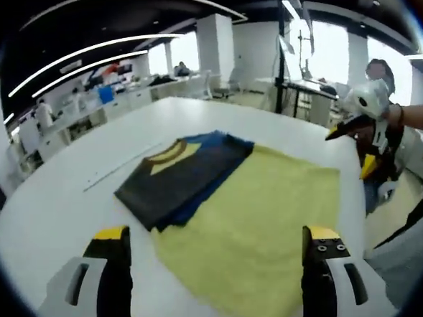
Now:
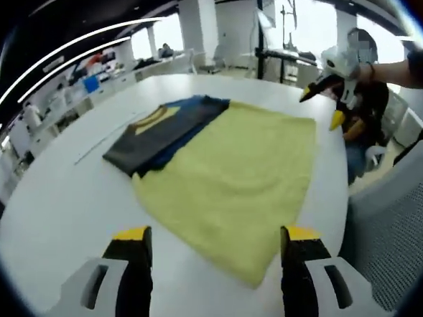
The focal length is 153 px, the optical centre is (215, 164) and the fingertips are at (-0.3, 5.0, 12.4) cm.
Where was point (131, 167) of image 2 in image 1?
[149, 219]
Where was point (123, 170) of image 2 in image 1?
[140, 220]
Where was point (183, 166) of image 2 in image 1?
[207, 224]
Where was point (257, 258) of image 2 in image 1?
[277, 316]
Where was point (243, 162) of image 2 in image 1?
[269, 226]
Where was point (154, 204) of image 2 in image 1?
[177, 267]
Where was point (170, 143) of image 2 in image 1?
[193, 195]
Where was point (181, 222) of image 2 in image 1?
[206, 288]
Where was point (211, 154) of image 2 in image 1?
[237, 214]
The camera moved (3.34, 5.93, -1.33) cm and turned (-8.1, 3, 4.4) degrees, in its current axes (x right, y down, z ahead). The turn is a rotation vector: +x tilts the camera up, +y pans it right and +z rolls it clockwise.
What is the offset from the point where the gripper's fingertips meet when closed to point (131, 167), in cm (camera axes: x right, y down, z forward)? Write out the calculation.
Same point in image 1: (149, 219)
Lens distortion: too large to triangulate
Depth by eye ≈ 23.6 cm
Right of the camera ≈ -14.5 cm
Down from the camera ≈ 0.5 cm
Offset = (right, down, depth) − fingertips = (-14.5, 0.5, 23.6) − (-0.3, 5.0, 12.4) = (-14.2, -4.5, 11.2) cm
Between the fingers? no
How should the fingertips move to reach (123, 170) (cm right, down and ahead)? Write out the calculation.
Same point in image 1: (140, 220)
Lens distortion: too large to triangulate
Depth by eye ≈ 24.0 cm
Right of the camera ≈ -16.4 cm
Down from the camera ≈ 1.1 cm
Offset = (right, down, depth) − fingertips = (-16.4, 1.1, 24.0) − (-0.3, 5.0, 12.4) = (-16.1, -3.9, 11.6) cm
Between the fingers? no
